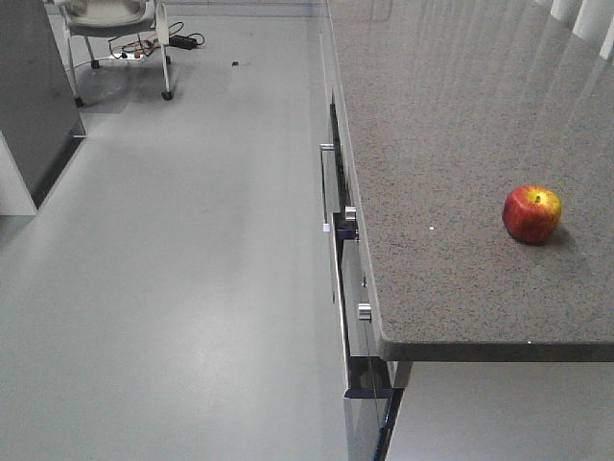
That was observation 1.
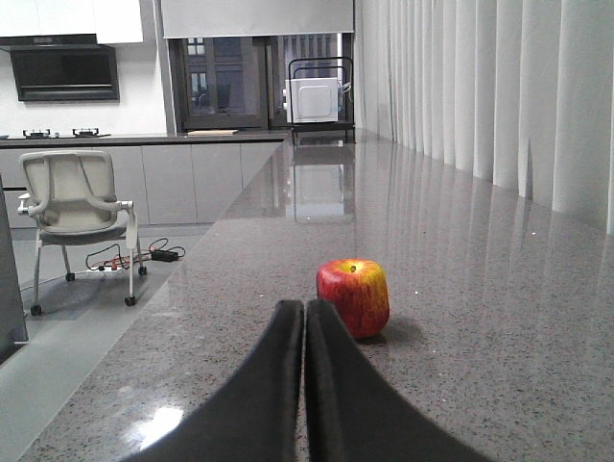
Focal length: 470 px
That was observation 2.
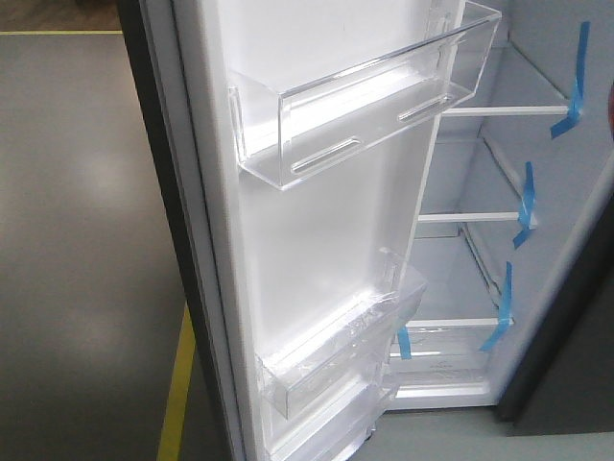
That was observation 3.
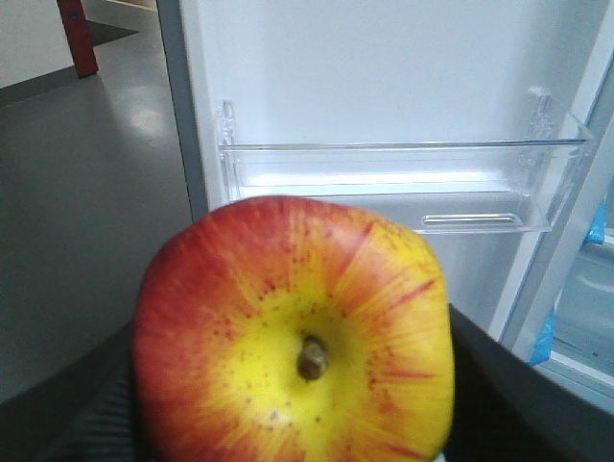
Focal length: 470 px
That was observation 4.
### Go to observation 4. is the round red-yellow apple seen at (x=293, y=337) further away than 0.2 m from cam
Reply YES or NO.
NO

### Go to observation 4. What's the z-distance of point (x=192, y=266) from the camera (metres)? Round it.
Maybe 0.09 m.

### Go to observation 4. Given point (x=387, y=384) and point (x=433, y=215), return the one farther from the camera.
My answer is point (x=433, y=215).

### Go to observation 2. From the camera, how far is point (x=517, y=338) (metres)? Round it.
0.43 m from the camera.

